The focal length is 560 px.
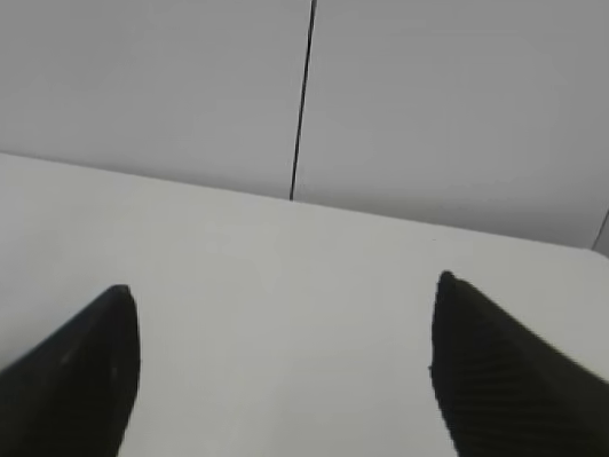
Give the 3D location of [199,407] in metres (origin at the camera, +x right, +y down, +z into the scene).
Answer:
(-0.078, 0.133, 0.425)

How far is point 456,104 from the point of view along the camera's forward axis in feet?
2.03

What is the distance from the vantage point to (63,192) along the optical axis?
25.75 inches

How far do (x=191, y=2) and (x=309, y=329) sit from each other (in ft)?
1.19

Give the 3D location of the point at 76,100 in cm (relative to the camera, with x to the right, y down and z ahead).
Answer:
(-27.7, -15.6, 67.2)

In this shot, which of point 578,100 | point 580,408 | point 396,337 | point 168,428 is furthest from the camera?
point 578,100

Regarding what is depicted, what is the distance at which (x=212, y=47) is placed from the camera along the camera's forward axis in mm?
613

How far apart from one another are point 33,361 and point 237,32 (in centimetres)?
56.5

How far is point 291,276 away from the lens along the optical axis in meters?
0.57

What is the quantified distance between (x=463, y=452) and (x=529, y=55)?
0.56m

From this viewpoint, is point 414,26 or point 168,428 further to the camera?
point 414,26

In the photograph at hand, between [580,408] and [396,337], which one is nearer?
[580,408]

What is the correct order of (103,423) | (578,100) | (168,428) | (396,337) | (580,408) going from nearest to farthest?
(580,408) < (103,423) < (168,428) < (396,337) < (578,100)

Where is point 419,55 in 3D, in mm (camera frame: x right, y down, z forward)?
(122, -184, 593)

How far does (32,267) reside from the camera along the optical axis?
21.24 inches

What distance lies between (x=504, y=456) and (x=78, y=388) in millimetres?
67

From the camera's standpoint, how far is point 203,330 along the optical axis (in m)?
0.49

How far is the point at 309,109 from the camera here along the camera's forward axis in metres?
0.64

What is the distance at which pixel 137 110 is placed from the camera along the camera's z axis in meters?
0.67

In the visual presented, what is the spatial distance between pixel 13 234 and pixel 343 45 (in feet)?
1.31

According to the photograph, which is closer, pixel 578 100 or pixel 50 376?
pixel 50 376

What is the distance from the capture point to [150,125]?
67.8cm

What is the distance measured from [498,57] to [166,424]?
0.47 m
